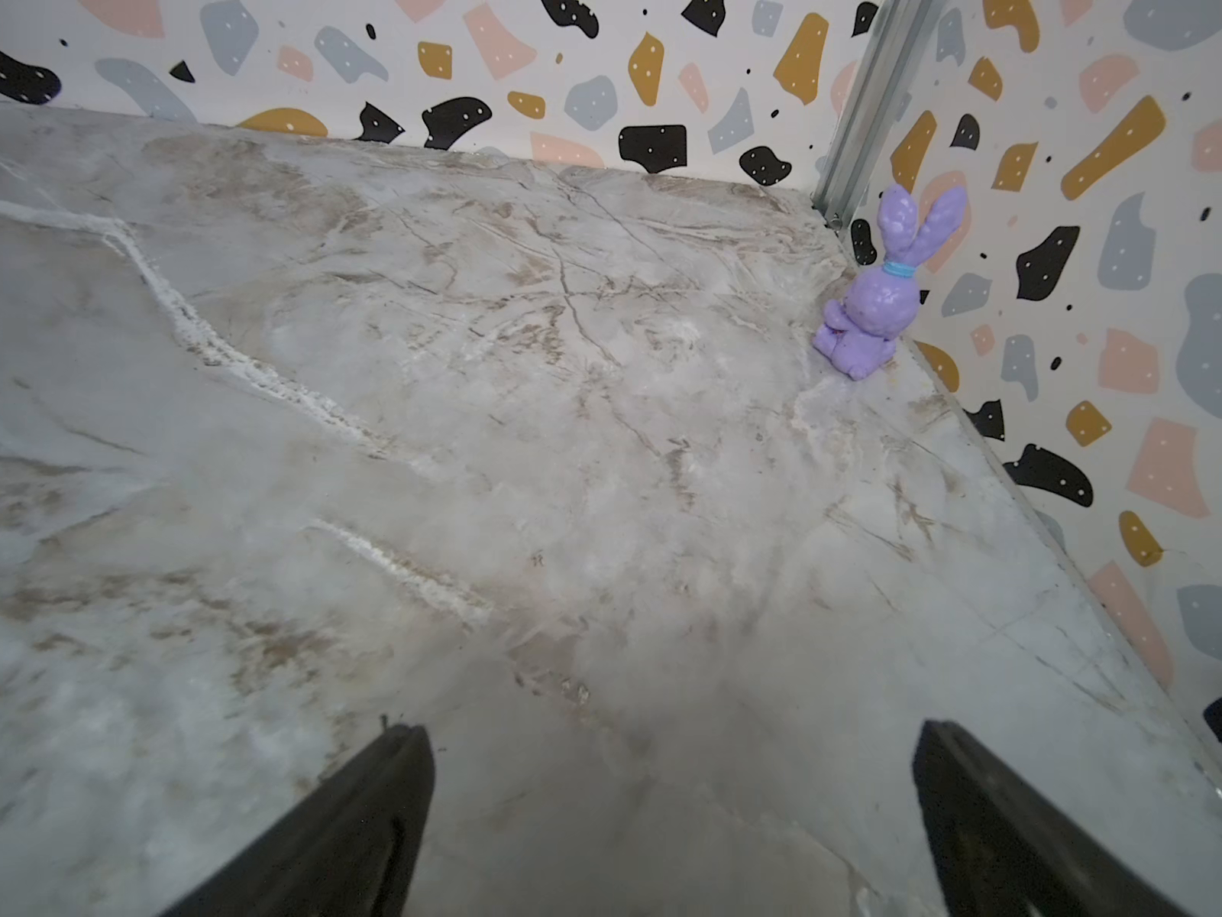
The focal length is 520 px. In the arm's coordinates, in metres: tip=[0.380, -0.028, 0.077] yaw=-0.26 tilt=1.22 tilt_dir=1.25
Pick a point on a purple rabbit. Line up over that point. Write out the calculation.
Purple rabbit: at (880, 303)
Spot straight below the gripper: (639, 824)
Offset right in the picture ≈ 0.100 m
Offset up in the picture ≈ 0.195 m
Picture right, in the arm's axes = (cos(yaw), sin(yaw)) = (cos(-0.26), sin(-0.26)) = (0.966, -0.257)
Picture up, in the arm's axes = (-sin(yaw), cos(yaw)) = (0.257, 0.966)
Move = offset right * picture right + offset up * picture up = 0.100 * (0.966, -0.257) + 0.195 * (0.257, 0.966) = (0.147, 0.163) m
Goal = tip + move = (0.380, -0.028) + (0.147, 0.163) = (0.527, 0.135) m
Length of the move = sqrt(0.147^2 + 0.163^2) = 0.219 m
Already lined up (within 0.02 m)? 0.219 >= 0.02, so no
